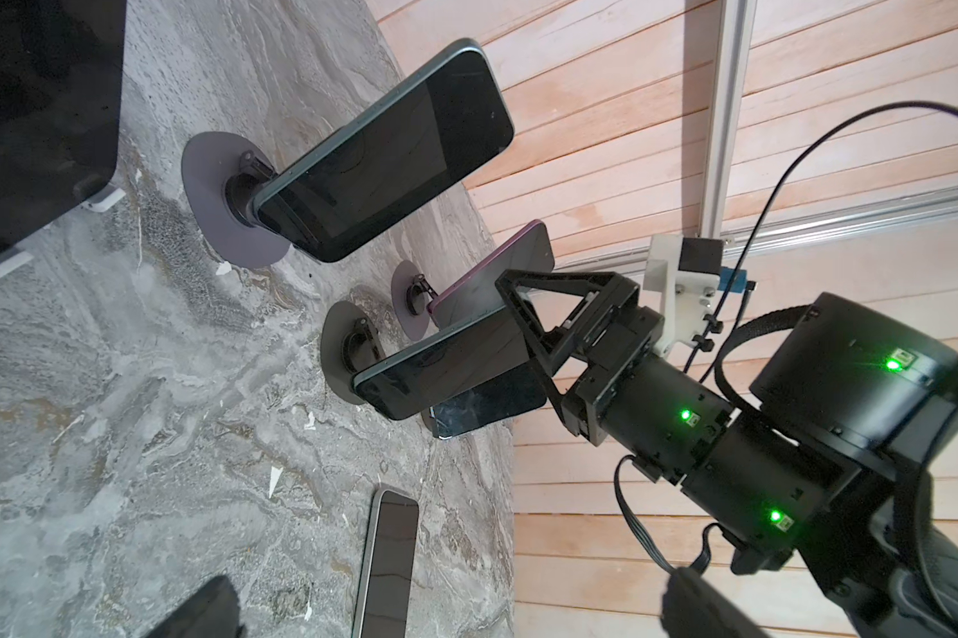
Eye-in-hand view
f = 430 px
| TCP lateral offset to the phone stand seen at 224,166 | Left 14 cm |
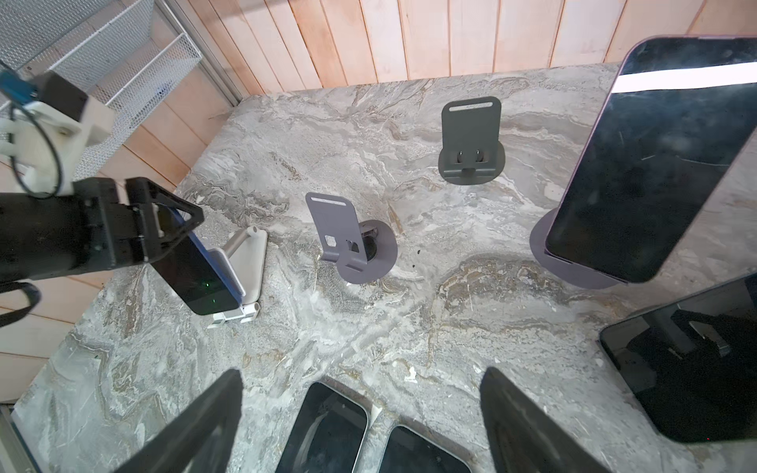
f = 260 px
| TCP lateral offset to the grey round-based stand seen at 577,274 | Right 21 cm |
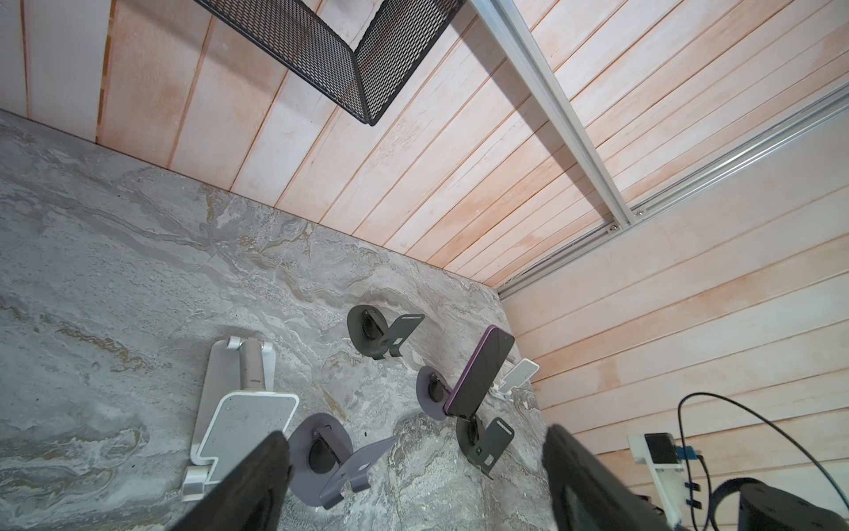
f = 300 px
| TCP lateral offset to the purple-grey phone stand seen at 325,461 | Left 10 cm |
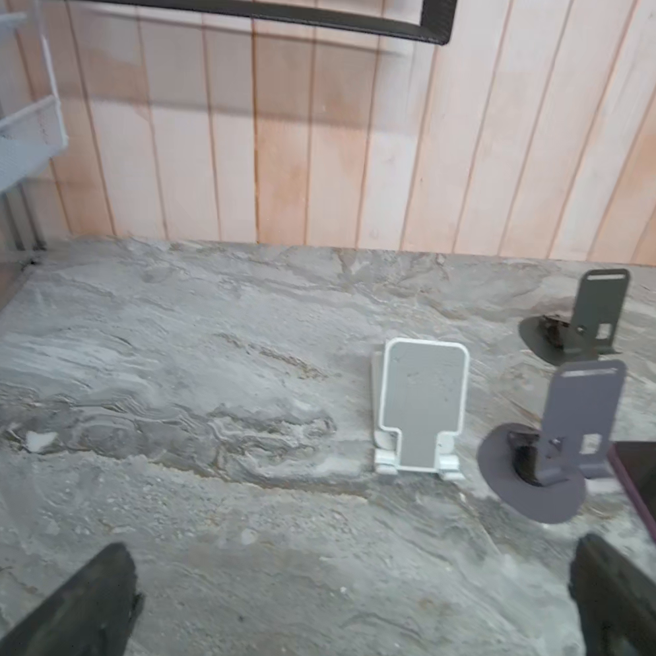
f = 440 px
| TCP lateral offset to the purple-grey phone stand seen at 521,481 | Right 14 cm |
